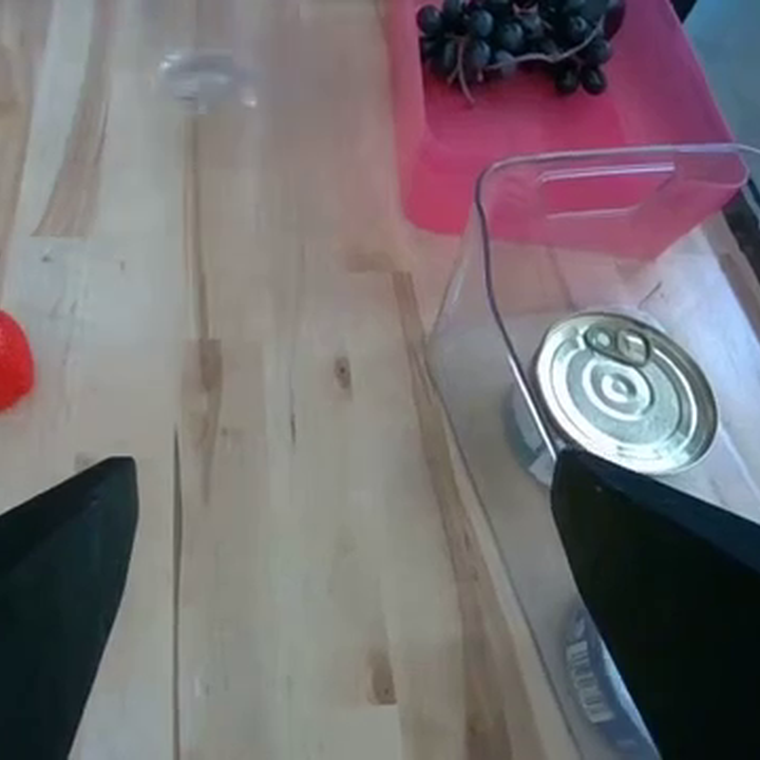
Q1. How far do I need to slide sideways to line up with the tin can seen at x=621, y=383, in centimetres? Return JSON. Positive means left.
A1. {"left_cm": -13.9}

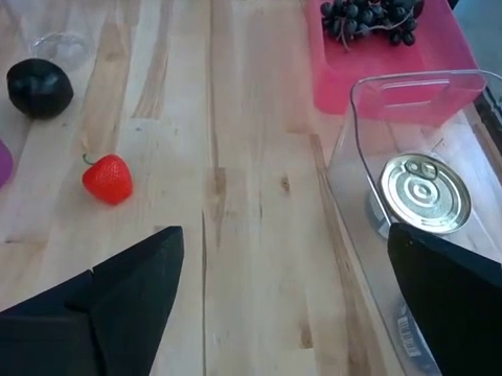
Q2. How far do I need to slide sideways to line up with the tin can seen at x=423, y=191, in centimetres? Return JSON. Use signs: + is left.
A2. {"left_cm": -13.8}

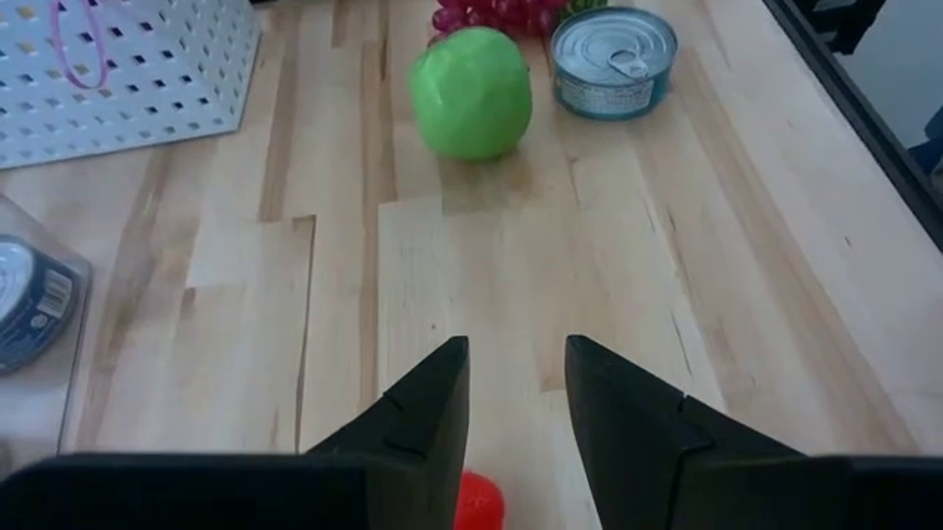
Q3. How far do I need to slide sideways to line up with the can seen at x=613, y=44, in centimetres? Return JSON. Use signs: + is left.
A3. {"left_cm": -8.6}

